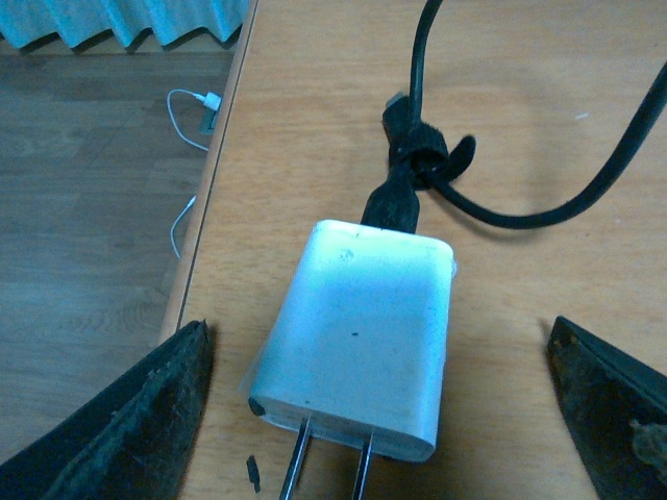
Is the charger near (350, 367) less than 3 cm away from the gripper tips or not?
yep
